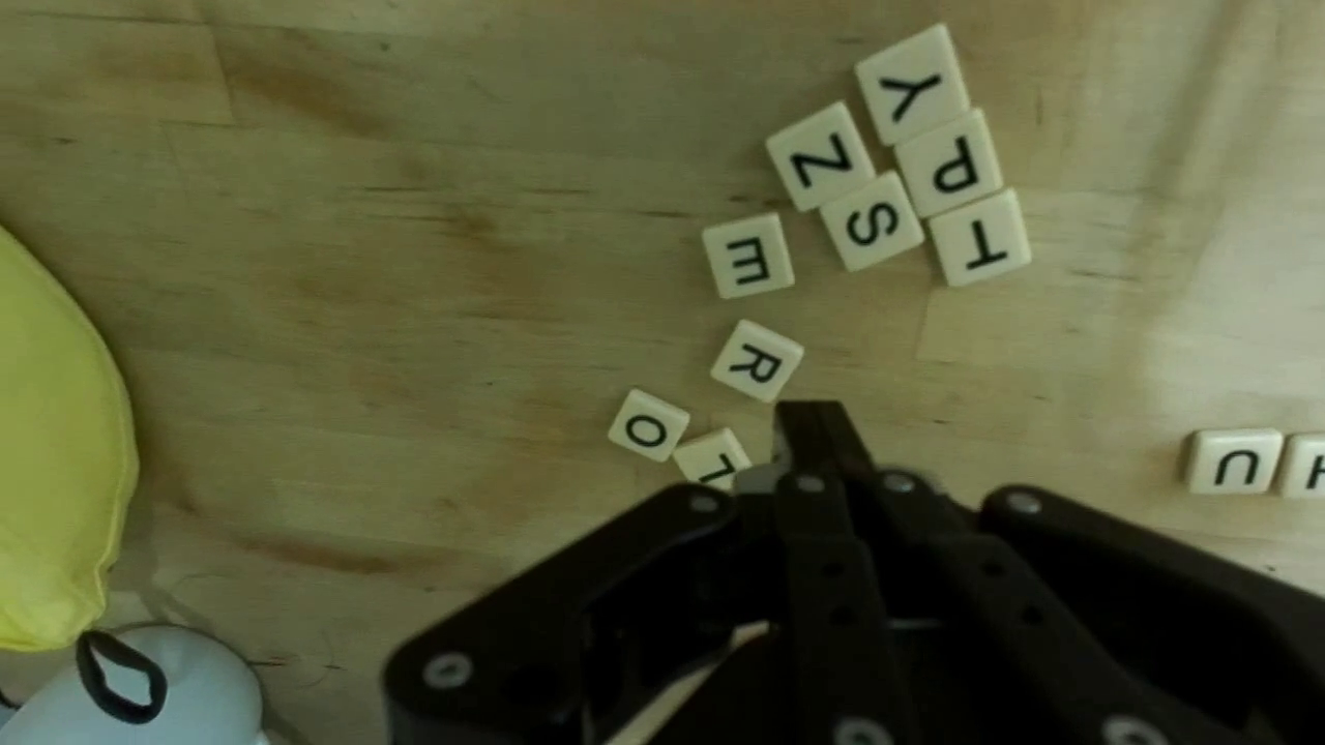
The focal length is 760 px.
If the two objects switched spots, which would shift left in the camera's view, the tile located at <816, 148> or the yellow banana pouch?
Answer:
the tile
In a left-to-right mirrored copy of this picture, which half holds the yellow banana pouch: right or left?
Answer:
right
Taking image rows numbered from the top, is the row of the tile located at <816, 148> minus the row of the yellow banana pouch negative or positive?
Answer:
negative
